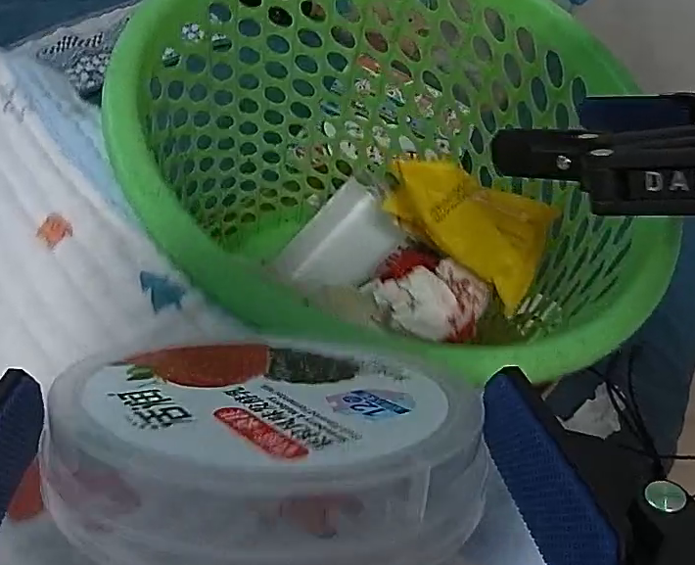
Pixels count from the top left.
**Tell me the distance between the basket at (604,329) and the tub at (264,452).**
Around 148 mm

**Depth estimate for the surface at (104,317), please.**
Around 171 mm

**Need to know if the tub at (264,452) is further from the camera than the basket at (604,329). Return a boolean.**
False

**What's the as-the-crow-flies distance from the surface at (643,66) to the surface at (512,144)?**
Around 732 mm

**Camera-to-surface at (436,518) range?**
Around 113 mm

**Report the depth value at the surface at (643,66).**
Around 787 mm

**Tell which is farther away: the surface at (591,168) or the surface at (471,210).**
The surface at (471,210)

